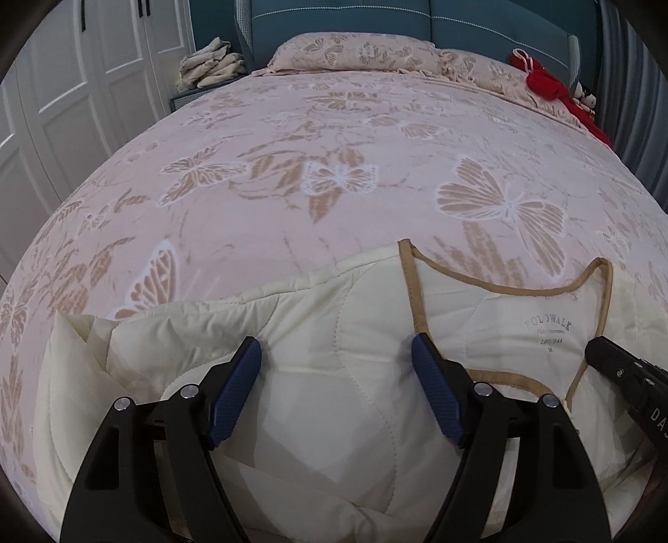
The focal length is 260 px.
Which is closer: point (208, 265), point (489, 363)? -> point (489, 363)
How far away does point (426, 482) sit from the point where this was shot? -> about 0.073 meters
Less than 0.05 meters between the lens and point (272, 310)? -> nope
